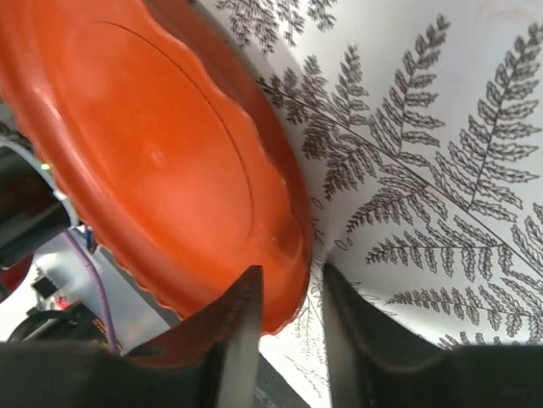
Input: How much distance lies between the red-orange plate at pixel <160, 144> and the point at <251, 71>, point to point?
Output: roughly 65 mm
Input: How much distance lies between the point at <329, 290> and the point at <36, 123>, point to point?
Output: roughly 171 mm
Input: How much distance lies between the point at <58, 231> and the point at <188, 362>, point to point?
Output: roughly 237 mm
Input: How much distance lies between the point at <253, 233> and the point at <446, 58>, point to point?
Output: roughly 102 mm
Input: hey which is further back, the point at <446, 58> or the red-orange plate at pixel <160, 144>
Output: The red-orange plate at pixel <160, 144>, I'd say.
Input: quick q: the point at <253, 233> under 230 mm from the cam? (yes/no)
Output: Yes.
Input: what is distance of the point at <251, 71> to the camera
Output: 117 mm from the camera.
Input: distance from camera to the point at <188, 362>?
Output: Close to 61 mm.
